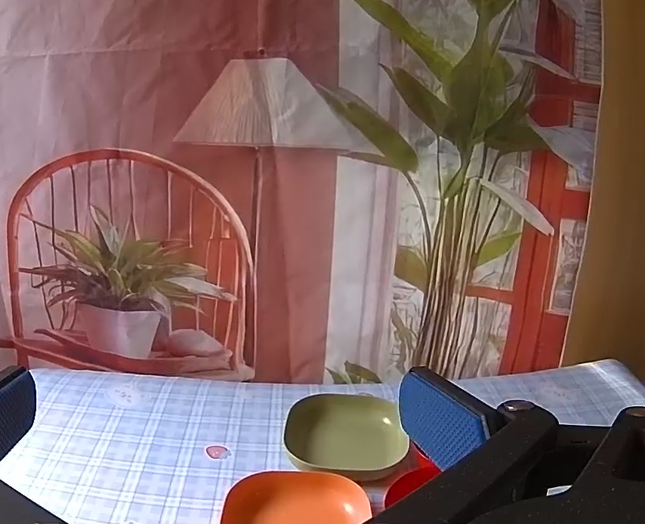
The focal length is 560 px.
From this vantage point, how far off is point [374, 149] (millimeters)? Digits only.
736
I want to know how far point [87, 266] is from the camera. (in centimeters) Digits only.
79.7
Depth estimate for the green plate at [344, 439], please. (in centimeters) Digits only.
65.5
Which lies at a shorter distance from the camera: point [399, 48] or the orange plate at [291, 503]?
orange plate at [291, 503]
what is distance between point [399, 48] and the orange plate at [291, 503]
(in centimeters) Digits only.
54.7
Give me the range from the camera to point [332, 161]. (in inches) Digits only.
29.2
